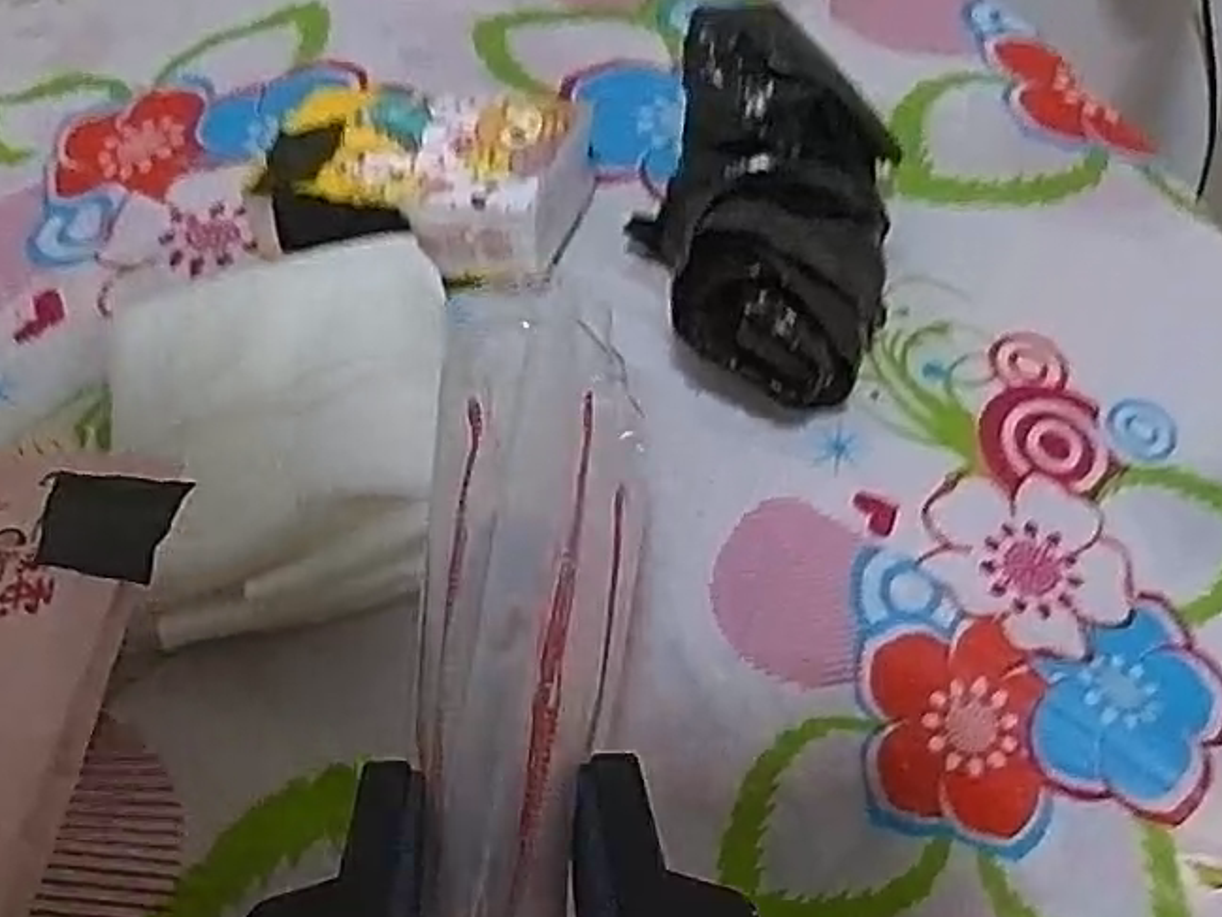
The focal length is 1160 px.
Q1. Left or right: which way does the white folded cloth seen at (281,402) travel to reach the black rolled bag seen at (780,194) in this shot?
[1] right
[2] left
A1. [1] right

Q2. If the black rolled bag seen at (780,194) were slid to the white folded cloth seen at (281,402), which way would it move in the image, down or up?
[1] down
[2] up
A2. [1] down

Q3. Does the black rolled bag seen at (780,194) measure narrower than 7.3cm?
[1] No
[2] Yes
A3. [2] Yes

